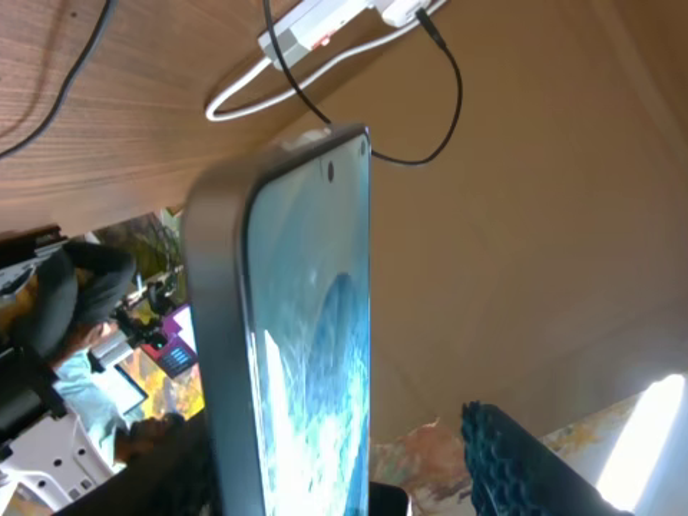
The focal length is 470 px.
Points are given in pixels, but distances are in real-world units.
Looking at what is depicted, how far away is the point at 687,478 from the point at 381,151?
2.246 metres

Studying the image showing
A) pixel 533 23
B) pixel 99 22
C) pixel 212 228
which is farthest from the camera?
pixel 533 23

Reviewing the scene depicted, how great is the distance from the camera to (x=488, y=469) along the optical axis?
0.269 feet

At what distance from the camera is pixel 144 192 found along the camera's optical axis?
0.640m

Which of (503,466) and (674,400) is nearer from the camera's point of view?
(503,466)

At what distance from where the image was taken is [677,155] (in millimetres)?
705

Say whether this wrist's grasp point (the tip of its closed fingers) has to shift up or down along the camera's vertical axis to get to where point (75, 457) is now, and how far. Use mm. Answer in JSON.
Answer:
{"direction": "down", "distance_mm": 144}

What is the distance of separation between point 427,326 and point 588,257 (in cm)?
30.7

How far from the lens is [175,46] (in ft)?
1.085

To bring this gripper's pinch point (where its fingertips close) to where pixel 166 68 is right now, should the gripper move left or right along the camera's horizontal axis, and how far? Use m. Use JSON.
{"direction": "left", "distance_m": 0.135}

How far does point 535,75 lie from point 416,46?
0.197m

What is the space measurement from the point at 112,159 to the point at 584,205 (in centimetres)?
69.7

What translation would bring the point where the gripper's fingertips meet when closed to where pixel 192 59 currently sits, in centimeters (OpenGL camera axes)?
(-12.0, 18.9, -27.0)

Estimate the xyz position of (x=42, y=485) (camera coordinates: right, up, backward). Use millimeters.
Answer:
(-261, -197, -407)

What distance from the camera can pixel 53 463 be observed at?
41.0 centimetres

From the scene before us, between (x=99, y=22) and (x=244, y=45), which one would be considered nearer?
(x=99, y=22)

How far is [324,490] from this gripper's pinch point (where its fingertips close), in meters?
0.021

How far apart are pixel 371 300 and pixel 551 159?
15.73 inches

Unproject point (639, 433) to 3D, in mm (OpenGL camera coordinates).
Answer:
(1299, -772, -1972)

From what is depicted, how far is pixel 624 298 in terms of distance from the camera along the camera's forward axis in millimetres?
789

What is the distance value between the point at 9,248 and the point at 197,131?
22.5 cm

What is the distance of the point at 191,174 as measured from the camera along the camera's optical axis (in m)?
0.717

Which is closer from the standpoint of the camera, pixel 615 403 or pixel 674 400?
pixel 615 403

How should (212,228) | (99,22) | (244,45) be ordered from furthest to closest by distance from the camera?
(244,45), (99,22), (212,228)

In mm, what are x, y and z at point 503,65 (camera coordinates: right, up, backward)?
(256, 309, -734)

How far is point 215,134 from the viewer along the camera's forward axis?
595 mm

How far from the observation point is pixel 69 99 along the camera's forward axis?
12.09 inches
